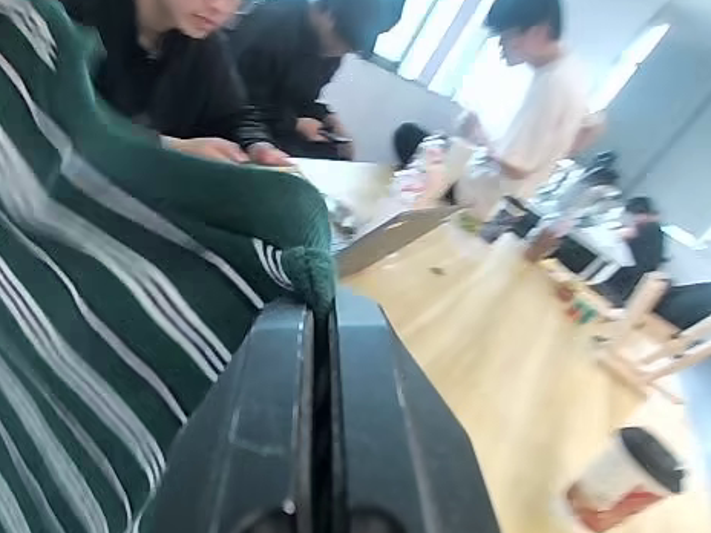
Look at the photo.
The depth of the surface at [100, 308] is 0.130 m.
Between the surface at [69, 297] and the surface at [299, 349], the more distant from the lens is the surface at [69, 297].
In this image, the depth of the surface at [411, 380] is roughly 0.067 m.
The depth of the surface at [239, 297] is 0.108 m.
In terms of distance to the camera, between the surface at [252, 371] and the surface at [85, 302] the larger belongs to the surface at [85, 302].
